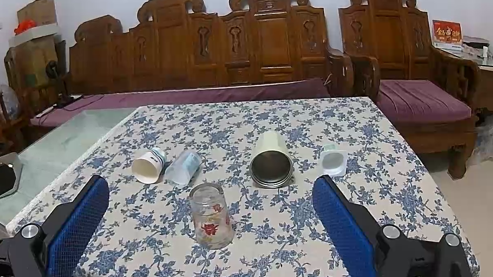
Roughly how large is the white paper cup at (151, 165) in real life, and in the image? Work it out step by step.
Actual size ≈ 9.1 cm
Edges: (135, 177), (165, 156)
Apparent size = √((165 - 135)² + (177 - 156)²) = 37 px
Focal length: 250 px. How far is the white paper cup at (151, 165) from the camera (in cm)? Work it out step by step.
Depth = focal length · actual size / apparent size = 250 · 9.1 / 37 = 61.5 cm
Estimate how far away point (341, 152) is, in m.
0.484
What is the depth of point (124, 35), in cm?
184.6
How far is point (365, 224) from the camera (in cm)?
7.3
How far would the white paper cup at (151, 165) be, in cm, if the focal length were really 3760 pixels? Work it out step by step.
Depth = focal length · actual size / apparent size = 3760 · 9.1 / 37 = 924.8 cm
